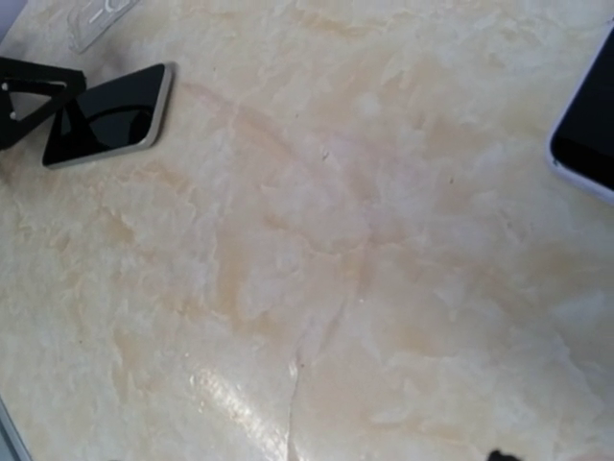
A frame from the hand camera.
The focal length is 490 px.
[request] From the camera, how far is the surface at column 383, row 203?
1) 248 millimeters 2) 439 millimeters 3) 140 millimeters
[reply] 1
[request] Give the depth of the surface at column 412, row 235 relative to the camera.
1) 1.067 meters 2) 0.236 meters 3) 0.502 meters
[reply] 2
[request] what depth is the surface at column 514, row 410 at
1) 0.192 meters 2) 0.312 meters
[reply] 1
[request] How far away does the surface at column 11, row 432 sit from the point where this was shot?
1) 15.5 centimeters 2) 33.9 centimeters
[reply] 2
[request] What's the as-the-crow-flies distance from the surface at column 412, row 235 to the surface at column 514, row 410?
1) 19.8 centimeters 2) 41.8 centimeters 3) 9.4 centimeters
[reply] 3
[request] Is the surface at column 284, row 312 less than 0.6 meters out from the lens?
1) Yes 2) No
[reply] 1
